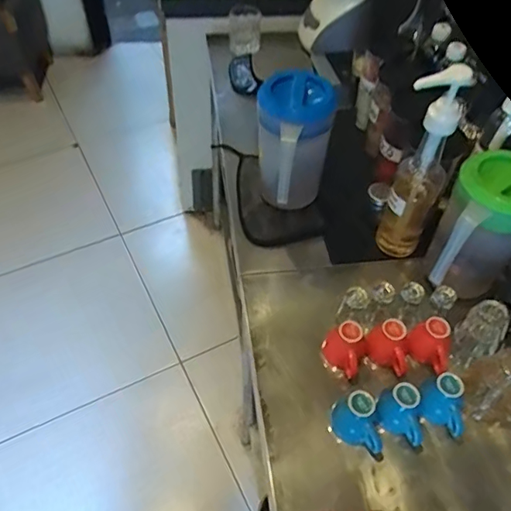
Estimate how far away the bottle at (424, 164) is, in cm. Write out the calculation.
Endpoints: (453, 64), (395, 257)
Actual span ≈ 31.3 cm
Span in the image = √((453 − 395)² + (257 − 64)²) = 202 px
Focal length ≈ 490 px
Distance from the camera = focal length × actual span / span in the image = 490 × 31.3 / 202 = 75.9 cm
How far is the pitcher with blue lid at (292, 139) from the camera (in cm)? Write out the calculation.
Endpoints: (297, 70), (297, 209)
Actual span ≈ 23.9 cm
Span in the image = 209 − 70 = 139 px
Distance from the camera = focal length × actual span / span in the image = 490 × 23.9 / 139 = 84.3 cm
